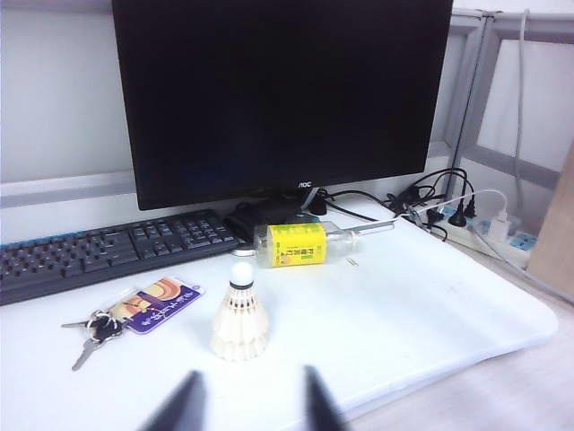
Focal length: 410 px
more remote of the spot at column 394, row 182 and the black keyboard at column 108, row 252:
spot at column 394, row 182
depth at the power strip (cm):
82.8
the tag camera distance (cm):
52.8
